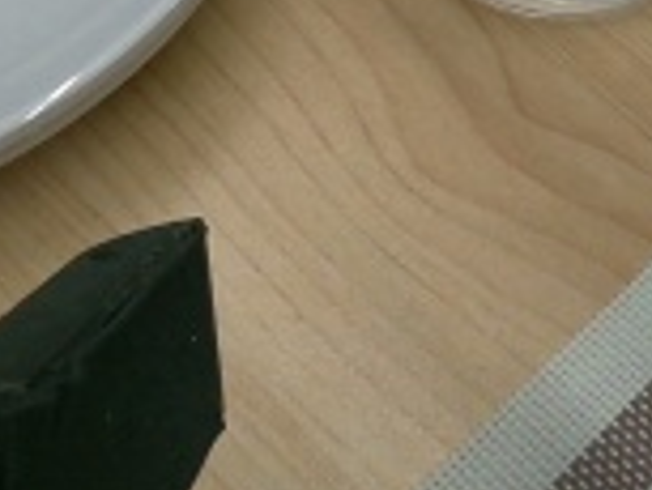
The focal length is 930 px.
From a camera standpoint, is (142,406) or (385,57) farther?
(385,57)

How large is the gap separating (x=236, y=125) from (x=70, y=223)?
0.110 ft

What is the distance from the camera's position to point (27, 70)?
0.16 meters

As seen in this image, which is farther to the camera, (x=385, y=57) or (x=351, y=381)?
(x=385, y=57)

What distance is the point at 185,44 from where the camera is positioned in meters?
0.19

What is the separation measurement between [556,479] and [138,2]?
0.343 ft

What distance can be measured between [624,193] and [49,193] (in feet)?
0.34

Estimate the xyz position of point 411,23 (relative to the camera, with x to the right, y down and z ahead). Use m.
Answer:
(0.018, -0.046, 0.192)

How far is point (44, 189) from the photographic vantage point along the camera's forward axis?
0.575 feet

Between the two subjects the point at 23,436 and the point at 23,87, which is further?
the point at 23,87

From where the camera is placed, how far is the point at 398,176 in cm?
17.3

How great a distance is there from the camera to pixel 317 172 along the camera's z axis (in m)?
0.17

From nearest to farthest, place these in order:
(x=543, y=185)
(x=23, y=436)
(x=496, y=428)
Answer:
(x=23, y=436), (x=496, y=428), (x=543, y=185)

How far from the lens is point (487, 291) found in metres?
0.16

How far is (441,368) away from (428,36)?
73 mm

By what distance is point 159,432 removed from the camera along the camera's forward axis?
8.6 cm

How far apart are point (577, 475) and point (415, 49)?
0.09 meters

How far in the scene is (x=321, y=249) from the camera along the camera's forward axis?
0.546ft

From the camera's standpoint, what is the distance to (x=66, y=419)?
0.07 m

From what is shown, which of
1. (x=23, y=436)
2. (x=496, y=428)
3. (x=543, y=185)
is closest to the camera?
(x=23, y=436)

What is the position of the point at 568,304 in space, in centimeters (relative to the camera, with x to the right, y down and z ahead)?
(4.3, 1.1, 15.9)

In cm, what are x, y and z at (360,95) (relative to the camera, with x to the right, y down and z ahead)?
(0.7, -2.9, 18.3)
